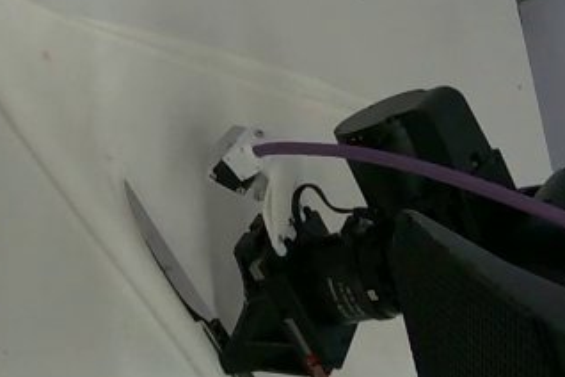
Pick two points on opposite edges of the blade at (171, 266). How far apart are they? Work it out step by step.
Physical span ≈ 10.9 cm
Endpoints: (126, 198), (207, 321)
Span in pixels = √((207 - 126)² + (321 - 198)²) = 147 px
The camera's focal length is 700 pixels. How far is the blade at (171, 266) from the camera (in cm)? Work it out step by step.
Depth = focal length · physical span / span in pixels = 700 · 10.9 / 147 = 51.9 cm
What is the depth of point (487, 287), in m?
0.100
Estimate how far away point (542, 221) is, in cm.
32.4
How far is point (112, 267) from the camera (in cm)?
48.8
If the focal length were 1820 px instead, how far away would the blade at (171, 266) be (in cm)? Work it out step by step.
Depth = focal length · physical span / span in pixels = 1820 · 10.9 / 147 = 135.0 cm
